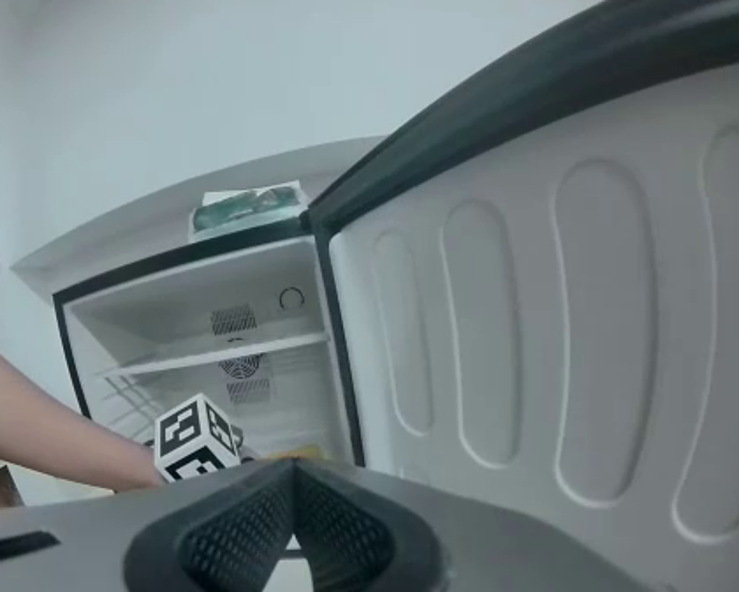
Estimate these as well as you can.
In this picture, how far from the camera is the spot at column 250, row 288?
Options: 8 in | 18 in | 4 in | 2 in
18 in
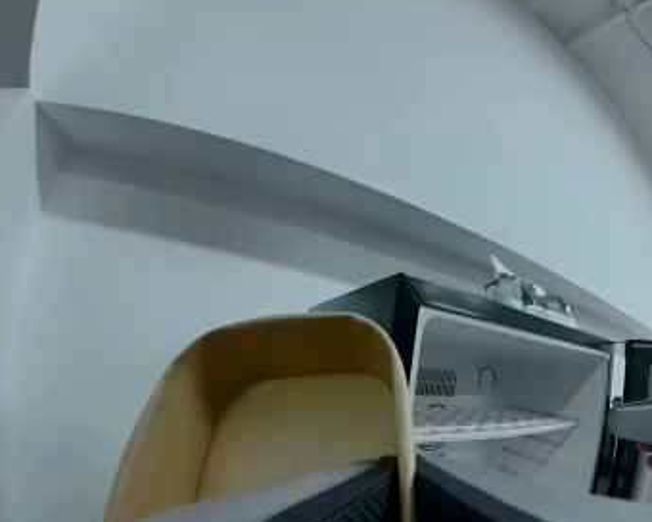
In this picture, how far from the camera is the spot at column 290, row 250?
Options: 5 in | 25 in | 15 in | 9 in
25 in
